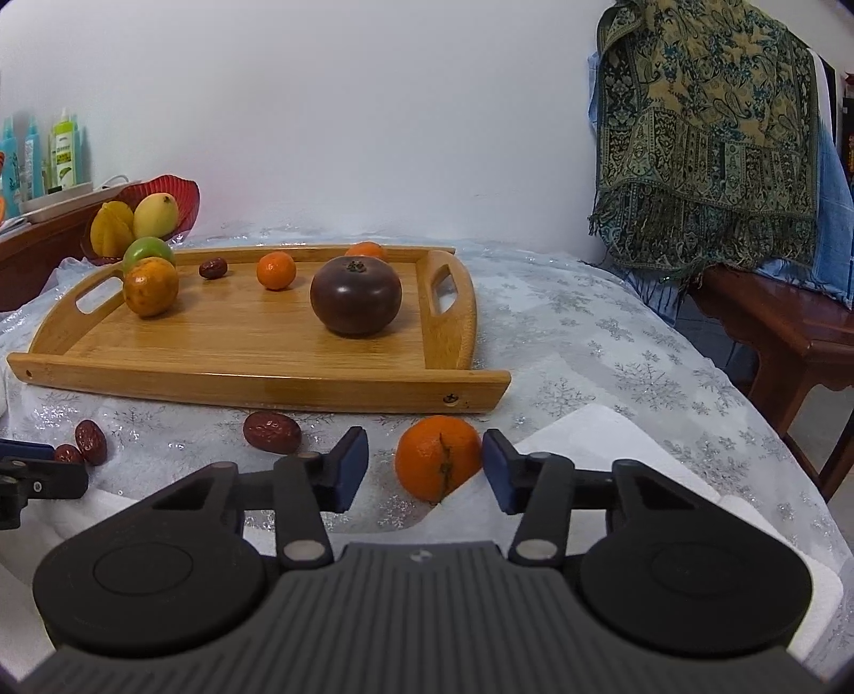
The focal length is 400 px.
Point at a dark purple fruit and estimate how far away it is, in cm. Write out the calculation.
Pixel: (357, 292)
Opposite edges: (310, 296), (401, 296)
Span in pixels = 401 - 310 = 91 px
Real span ~ 6.4 cm
Distance from the camera = focal length * real span / span in pixels = 400 * 6.4 / 91 = 28.1 cm
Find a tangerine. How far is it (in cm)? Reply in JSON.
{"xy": [277, 268], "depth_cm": 33.2}
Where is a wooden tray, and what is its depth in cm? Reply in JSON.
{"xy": [235, 343], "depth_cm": 25.9}
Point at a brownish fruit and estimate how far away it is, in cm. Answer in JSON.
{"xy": [274, 432], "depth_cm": 18.1}
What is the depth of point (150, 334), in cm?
26.2
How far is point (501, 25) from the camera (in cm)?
53.4
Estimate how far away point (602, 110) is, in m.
0.570
